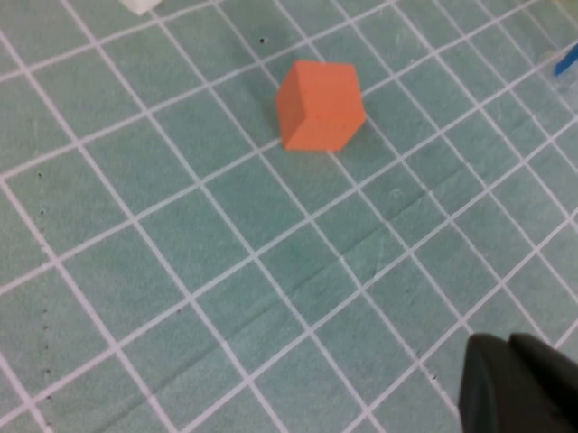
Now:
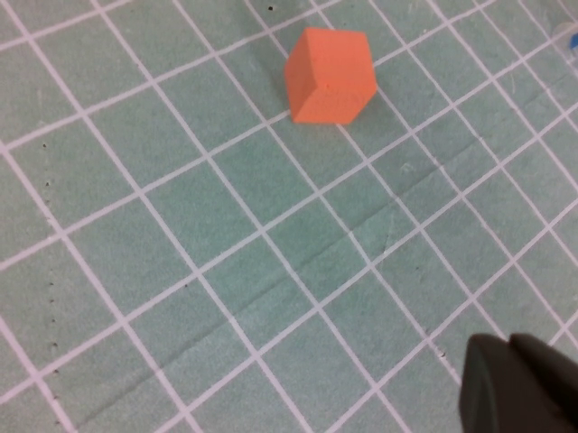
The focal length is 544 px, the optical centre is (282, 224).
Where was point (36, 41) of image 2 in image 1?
[33, 74]
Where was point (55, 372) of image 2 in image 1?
[48, 398]
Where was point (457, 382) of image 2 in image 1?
[448, 404]
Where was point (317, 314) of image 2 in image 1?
[308, 338]
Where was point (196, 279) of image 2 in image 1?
[189, 304]
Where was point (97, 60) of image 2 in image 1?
[93, 92]
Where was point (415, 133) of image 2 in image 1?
[404, 160]
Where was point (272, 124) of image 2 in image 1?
[264, 152]
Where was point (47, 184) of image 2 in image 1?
[42, 212]
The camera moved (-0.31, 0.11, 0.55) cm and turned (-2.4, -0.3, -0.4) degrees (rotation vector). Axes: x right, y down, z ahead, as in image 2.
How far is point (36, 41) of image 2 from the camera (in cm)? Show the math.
Match in image 1: (33, 74)
Lens distortion: small
Without the rotation = (33, 74) rotated by (2.4, 0.3, 0.4) degrees = (34, 48)
Shift in y = 48 - 41 = 7 px, too small to triangulate
Depth: about 27.6 cm
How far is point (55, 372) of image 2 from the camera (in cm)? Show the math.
Match in image 1: (48, 398)
Lens distortion: small
Without the rotation = (48, 398) rotated by (2.4, 0.3, 0.4) degrees = (53, 371)
Shift in x = 53 - 55 = -2 px, too small to triangulate
Depth: about 23.2 cm
